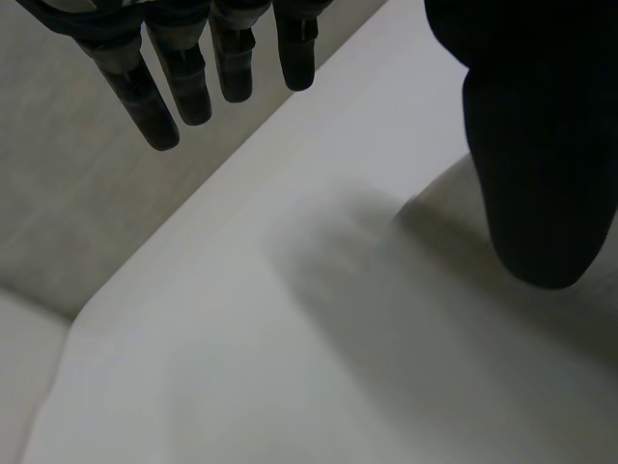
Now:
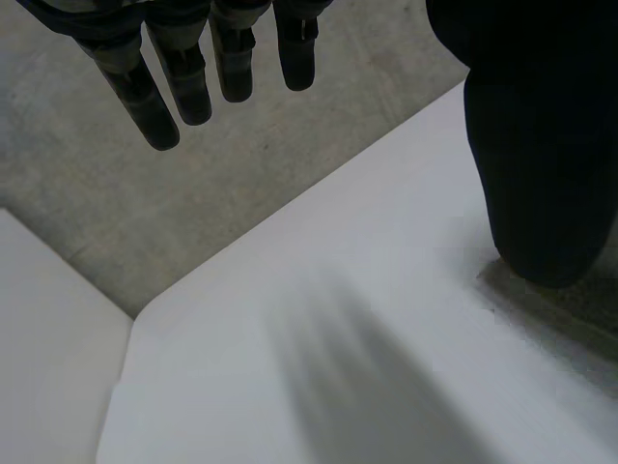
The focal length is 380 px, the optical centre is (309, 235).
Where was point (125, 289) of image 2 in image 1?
[56, 290]
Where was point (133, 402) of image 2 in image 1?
[56, 423]
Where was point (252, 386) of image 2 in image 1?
[163, 395]
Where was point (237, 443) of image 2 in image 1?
out of view
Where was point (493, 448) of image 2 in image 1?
out of view
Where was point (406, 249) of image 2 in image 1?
[332, 201]
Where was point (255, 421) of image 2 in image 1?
[160, 443]
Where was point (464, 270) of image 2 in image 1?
[394, 218]
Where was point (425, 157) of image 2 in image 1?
[361, 84]
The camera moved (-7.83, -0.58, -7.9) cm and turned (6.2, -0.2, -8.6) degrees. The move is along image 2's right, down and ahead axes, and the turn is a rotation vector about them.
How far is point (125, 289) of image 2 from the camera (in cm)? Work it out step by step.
Same point in image 1: (56, 290)
Lens distortion: small
Corrected for the turn = (56, 290) rotated by (-6.2, 0.2, 8.6) degrees = (45, 293)
Disparity in x = 45 − 125 = -80 px
Pixels from centre = 45 − 309 = -264 px
Depth = (focal length × move right − pixels from centre × move ahead) / disparity = (380 × (-7.83) − (-264) × (-7.9)) / (-80) = (-2975.4 − 2085.6) / (-80) = -5061 / (-80) = 63.3 cm
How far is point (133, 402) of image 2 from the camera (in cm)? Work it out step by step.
Same point in image 1: (56, 423)
Lens distortion: small
Corrected for the turn = (56, 423) rotated by (-6.2, 0.2, 8.6) degrees = (14, 433)
Disparity in x = 14 − 133 = -119 px
Pixels from centre = 14 − 309 = -295 px
Depth = (focal length × move right − pixels from centre × move ahead) / disparity = (380 × (-7.83) − (-295) × (-7.9)) / (-119) = (-2975.4 − 2330.5) / (-119) = -5305.9 / (-119) = 44.6 cm
